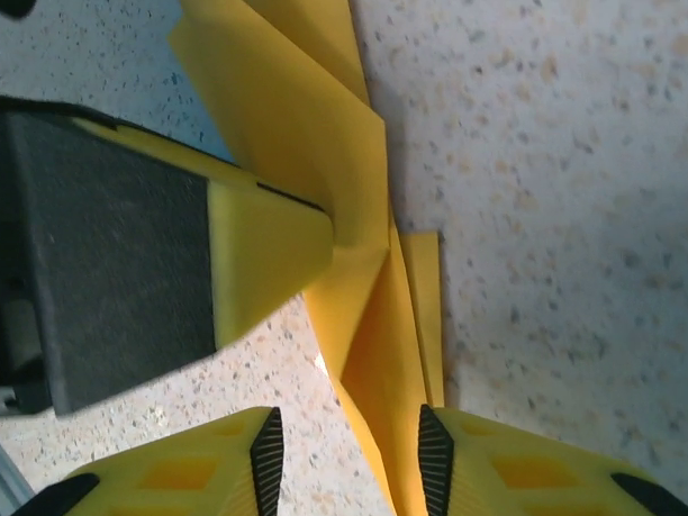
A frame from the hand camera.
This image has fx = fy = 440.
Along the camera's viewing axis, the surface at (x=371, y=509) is 0.129 meters out.
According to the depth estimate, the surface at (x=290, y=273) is 0.102 meters from the camera.
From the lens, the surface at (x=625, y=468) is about 0.062 meters away.
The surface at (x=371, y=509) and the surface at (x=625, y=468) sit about 0.087 meters from each other.
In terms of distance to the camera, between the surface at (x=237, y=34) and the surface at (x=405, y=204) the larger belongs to the surface at (x=237, y=34).
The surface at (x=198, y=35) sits 0.156 meters from the camera.
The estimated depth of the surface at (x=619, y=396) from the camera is 0.093 meters.
